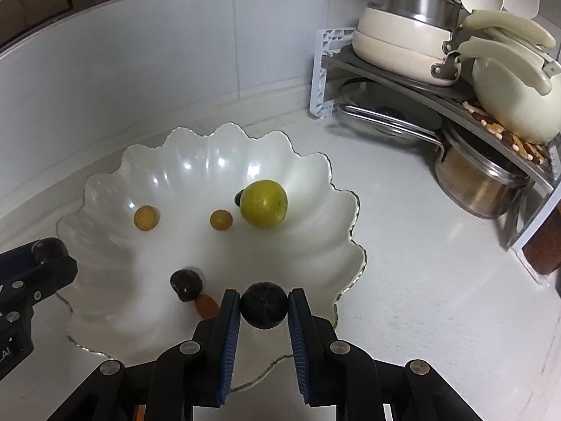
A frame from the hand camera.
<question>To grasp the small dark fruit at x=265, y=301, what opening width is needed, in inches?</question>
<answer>Approx. 0.8 in</answer>
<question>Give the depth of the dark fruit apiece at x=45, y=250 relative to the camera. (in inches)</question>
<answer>Approx. 4.9 in</answer>
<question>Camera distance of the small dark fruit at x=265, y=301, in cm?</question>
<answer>Approx. 11.3 cm</answer>
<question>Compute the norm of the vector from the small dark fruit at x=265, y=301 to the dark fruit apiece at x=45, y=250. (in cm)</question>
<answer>Approx. 13.6 cm</answer>
